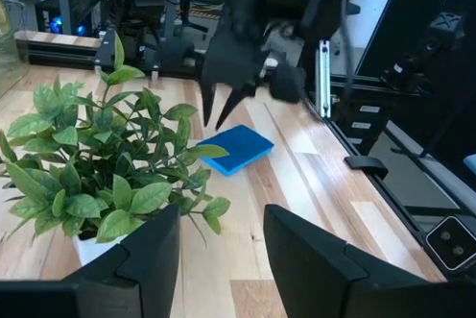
After spinning the image half a turn, is the plant on the left-hand side? no
After a horizontal flip of this photo, the gripper would be on which side of the plant: right or left? left
